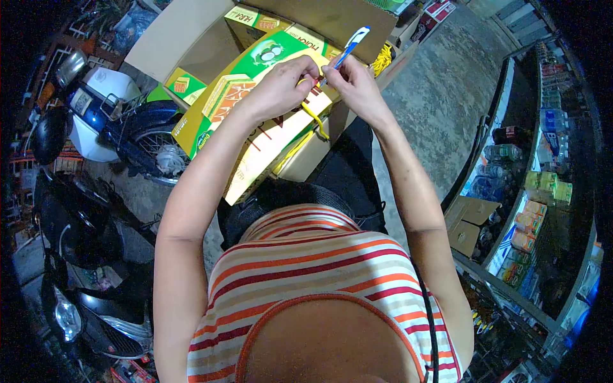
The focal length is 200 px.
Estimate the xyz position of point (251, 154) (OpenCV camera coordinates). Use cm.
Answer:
(-9.4, -7.1, 31.0)

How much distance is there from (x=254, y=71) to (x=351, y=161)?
306 millimetres

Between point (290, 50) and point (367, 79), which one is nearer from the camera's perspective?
point (367, 79)

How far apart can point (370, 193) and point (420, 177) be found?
195 millimetres

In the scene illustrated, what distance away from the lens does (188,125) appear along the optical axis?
0.307 m

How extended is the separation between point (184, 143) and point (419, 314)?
444 millimetres

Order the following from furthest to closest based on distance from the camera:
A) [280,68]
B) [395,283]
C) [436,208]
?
[436,208] > [280,68] > [395,283]

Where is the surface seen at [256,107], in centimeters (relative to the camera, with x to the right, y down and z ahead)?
(-6.8, -11.6, 23.0)

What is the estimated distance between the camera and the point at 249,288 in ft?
0.553

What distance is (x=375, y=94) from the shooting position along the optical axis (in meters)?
0.243

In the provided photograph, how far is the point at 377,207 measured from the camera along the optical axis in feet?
1.532

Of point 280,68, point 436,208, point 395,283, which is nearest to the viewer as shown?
point 395,283

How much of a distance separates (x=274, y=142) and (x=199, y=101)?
0.181 meters

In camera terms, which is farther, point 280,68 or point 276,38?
point 276,38

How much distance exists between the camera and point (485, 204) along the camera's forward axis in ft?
2.052

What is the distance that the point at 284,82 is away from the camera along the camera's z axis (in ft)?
0.745

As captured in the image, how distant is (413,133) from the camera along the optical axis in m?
0.976

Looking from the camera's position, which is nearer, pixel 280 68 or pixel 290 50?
pixel 280 68

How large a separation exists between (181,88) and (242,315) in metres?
0.505

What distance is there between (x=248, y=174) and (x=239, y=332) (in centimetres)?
24.0

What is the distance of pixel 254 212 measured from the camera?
0.432 meters

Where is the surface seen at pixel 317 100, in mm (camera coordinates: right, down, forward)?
(14, -159, 297)

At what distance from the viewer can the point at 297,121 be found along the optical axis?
30.0 cm
